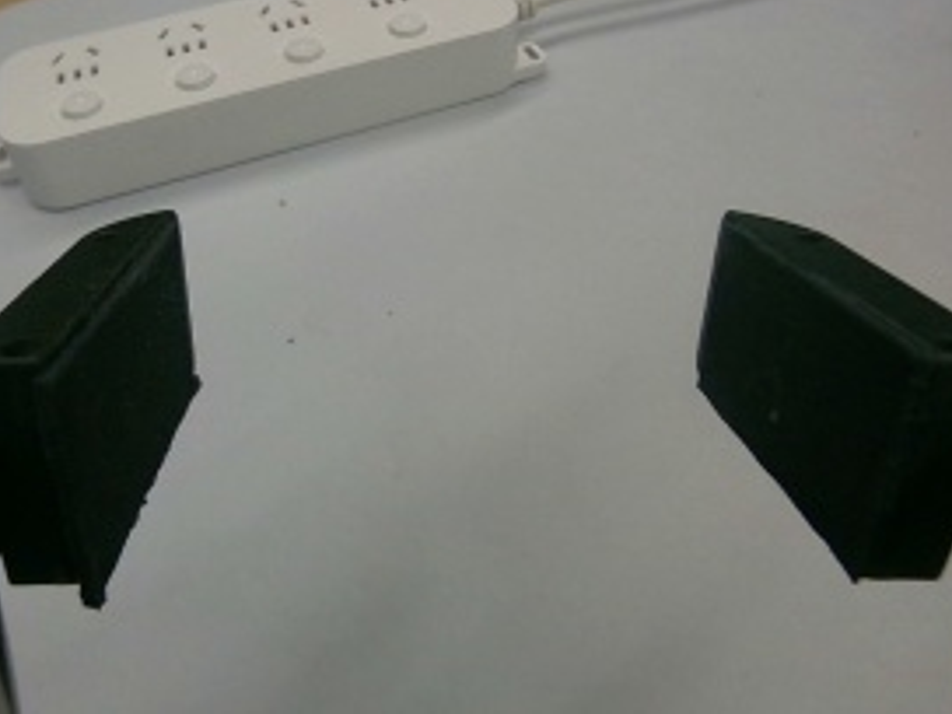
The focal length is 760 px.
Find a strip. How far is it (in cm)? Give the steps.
Pixel: (257, 68)
Endpoints: (2, 139), (514, 11)
Apparent size = sqrt((514 - 2)^2 + (139 - 11)^2) = 528 px
Actual size: about 19.7 cm
Distance from the camera = focal length * actual size / apparent size = 760 * 19.7 / 528 = 28.4 cm
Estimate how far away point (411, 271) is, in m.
0.257
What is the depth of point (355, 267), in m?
0.260
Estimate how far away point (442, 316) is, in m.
0.243
